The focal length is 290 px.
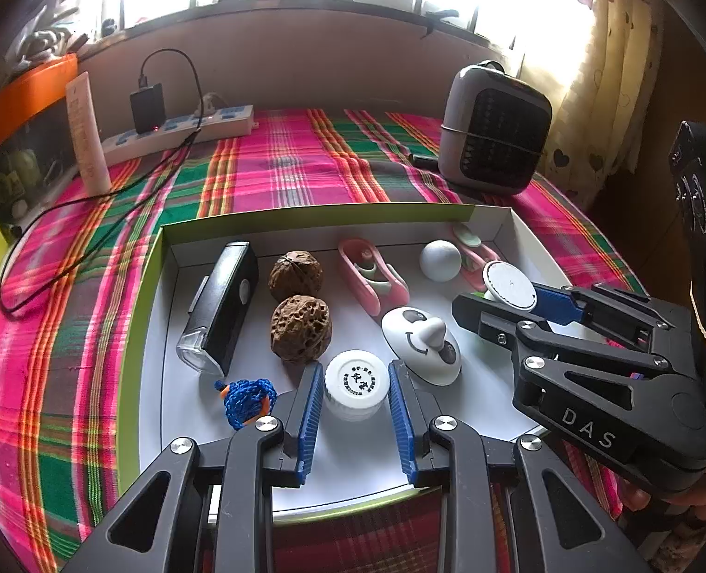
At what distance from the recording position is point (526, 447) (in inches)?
2.38

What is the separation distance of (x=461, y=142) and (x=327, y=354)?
0.748 ft

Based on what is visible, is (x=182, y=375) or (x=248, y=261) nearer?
(x=182, y=375)

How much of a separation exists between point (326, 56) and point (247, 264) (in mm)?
471

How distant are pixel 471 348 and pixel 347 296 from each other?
7.6 centimetres

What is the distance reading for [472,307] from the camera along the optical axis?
0.436ft

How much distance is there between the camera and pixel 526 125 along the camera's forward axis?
212 millimetres

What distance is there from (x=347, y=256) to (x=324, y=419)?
0.089 m

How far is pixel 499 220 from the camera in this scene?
0.199 meters

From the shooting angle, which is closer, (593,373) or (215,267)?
(593,373)

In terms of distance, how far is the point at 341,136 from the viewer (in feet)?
1.098

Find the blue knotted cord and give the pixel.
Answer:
(249, 401)

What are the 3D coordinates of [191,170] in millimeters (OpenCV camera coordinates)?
(-168, -123, 247)

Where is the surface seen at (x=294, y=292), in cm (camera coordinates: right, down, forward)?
(-2.8, 0.3, 13.4)

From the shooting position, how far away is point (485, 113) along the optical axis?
21.0 cm

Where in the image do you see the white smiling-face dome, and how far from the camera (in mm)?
(423, 343), 120 mm

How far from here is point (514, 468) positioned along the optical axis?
5.8 centimetres

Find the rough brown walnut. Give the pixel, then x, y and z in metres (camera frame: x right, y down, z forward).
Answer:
(301,327), at (-0.021, 0.017, 0.116)

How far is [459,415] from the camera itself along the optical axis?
123mm

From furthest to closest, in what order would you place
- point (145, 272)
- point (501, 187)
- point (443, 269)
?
1. point (501, 187)
2. point (443, 269)
3. point (145, 272)
